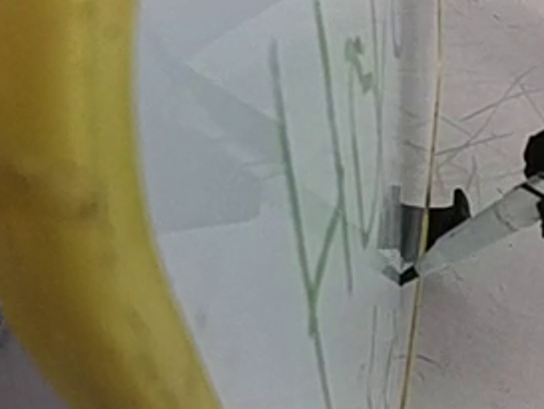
[request] distance from pixel column 451, row 86 to pixel column 479, row 232, in centimetres? Number only.
[reply] 25.8
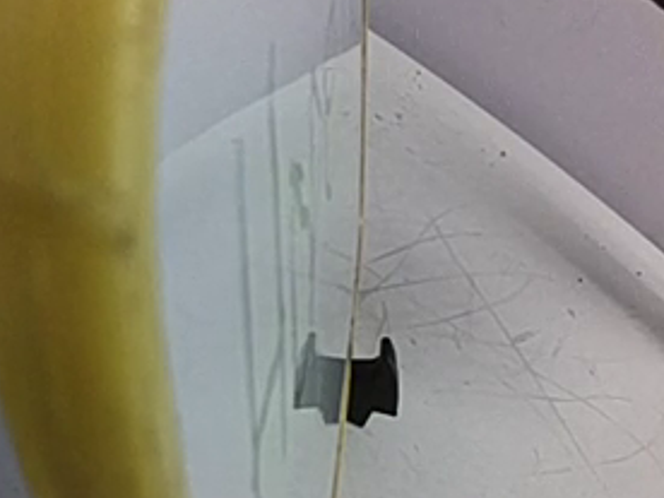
[request] distance from pixel column 552, row 405 to pixel column 643, row 210, in centimetres? Number only.
[reply] 38.7
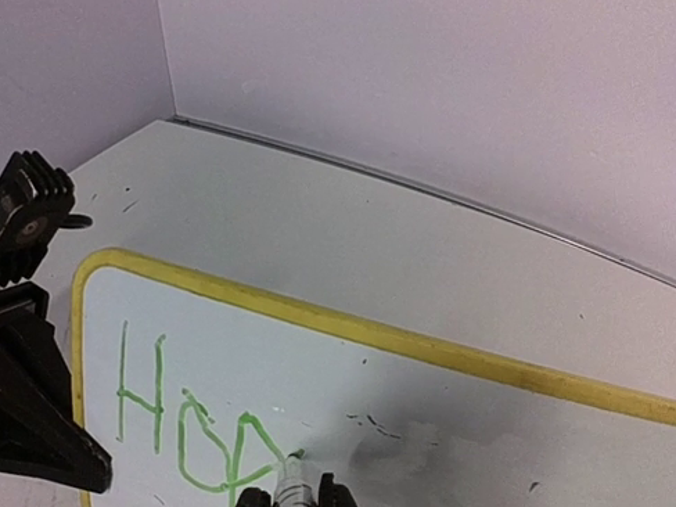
[request] distance from pixel column 240, row 130 to pixel column 45, row 442, in centimetres? Number only.
[reply] 60.4
